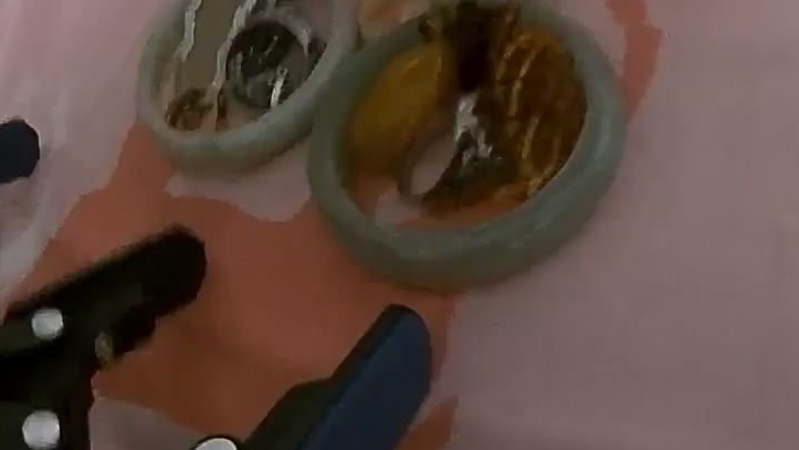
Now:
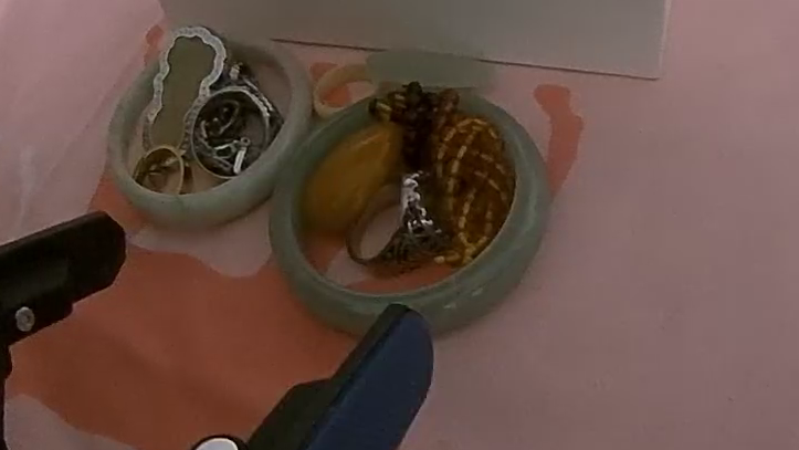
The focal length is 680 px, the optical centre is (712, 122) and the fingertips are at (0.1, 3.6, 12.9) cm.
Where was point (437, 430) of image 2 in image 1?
[499, 389]
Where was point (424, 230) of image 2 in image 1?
[482, 160]
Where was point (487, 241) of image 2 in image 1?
[555, 170]
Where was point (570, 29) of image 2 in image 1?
out of view
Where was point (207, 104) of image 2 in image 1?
[241, 35]
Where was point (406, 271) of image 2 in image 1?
[462, 207]
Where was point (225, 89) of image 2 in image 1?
[261, 17]
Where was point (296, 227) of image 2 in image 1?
[339, 163]
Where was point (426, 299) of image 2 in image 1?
[485, 238]
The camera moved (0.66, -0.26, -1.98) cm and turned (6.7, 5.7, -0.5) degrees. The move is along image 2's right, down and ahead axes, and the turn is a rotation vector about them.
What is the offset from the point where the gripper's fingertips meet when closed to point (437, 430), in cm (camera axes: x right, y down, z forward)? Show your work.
Match in image 1: (499, 389)
Lens distortion: too large to triangulate
Estimated depth ~ 12.0 cm
Right of the camera ~ -5.6 cm
Down from the camera ~ 6.3 cm
From the fingertips = (right, down, depth) - fingertips = (-5.6, 6.3, 12.0) - (0.1, 3.6, 12.9) = (-5.7, 2.7, -0.9) cm
If I closed now, would that point be between the fingertips? no
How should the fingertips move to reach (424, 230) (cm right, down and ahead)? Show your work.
Match in image 1: (482, 160)
Lens distortion: too large to triangulate
Estimated depth ~ 13.8 cm
Right of the camera ~ -6.3 cm
Down from the camera ~ 2.4 cm
From the fingertips = (right, down, depth) - fingertips = (-6.3, 2.4, 13.8) - (0.1, 3.6, 12.9) = (-6.4, -1.2, 0.9) cm
If I closed now, would that point be between the fingertips? no
